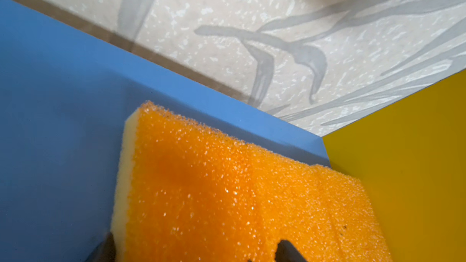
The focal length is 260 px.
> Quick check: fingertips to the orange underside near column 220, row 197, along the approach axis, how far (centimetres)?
around 3.0 cm
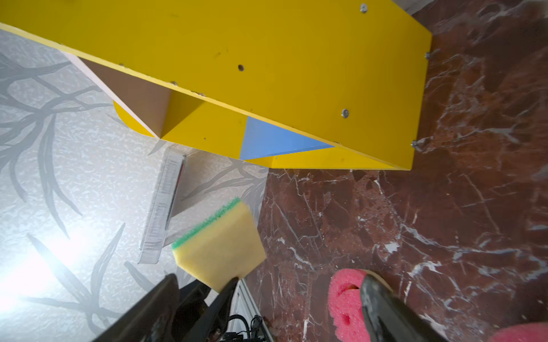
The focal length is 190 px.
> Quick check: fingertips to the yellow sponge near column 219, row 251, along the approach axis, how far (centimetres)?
around 6.4 cm
